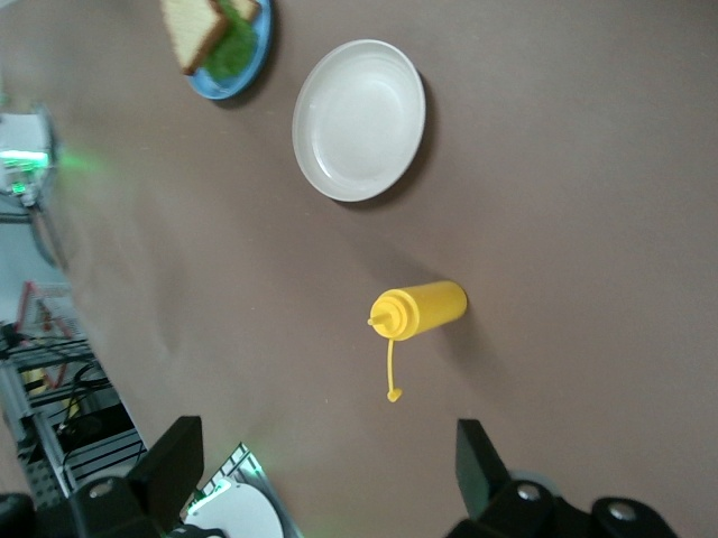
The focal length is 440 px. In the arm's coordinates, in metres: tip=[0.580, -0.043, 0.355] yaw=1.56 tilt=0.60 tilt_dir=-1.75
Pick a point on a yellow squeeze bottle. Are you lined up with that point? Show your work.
Yellow squeeze bottle: at (405, 313)
Where the gripper would land if lowered straight down: (536, 319)
Gap right in the picture ≈ -0.079 m
Gap up in the picture ≈ 0.018 m
Picture right, in the arm's axes = (cos(yaw), sin(yaw)) = (cos(1.56), sin(1.56)) = (0.011, 1.000)
Picture up, in the arm's axes = (-sin(yaw), cos(yaw)) = (-1.000, 0.011)
Move = gap right · picture right + gap up · picture up = -0.079 · (0.011, 1.000) + 0.018 · (-1.000, 0.011) = (-0.019, -0.079) m
Target = tip + move = (0.580, -0.043) + (-0.019, -0.079) = (0.561, -0.122) m
Length of the move = √((-0.019)² + (-0.079)²) = 0.081 m
Lined up (within 0.02 m)? 0.081 ≥ 0.02, so no
